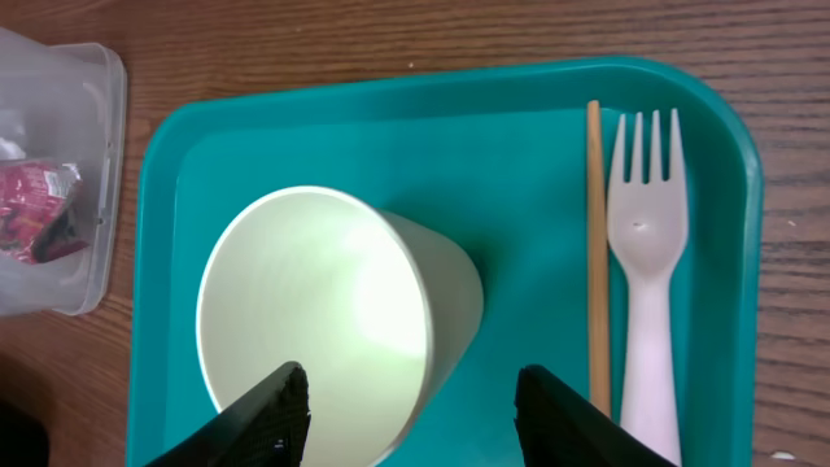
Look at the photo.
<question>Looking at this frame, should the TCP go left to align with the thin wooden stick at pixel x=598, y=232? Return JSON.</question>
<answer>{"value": false}</answer>
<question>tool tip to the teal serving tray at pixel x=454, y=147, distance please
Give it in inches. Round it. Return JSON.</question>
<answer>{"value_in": 5}</answer>
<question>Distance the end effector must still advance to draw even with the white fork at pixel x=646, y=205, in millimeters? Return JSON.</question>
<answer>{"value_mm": 66}</answer>
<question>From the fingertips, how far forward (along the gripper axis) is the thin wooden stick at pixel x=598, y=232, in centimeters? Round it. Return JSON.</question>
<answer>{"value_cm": 7}</answer>
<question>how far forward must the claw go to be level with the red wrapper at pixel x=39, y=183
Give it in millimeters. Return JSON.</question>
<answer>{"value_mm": 167}</answer>
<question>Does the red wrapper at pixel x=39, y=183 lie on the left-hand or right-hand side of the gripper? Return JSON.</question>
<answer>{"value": "left"}</answer>
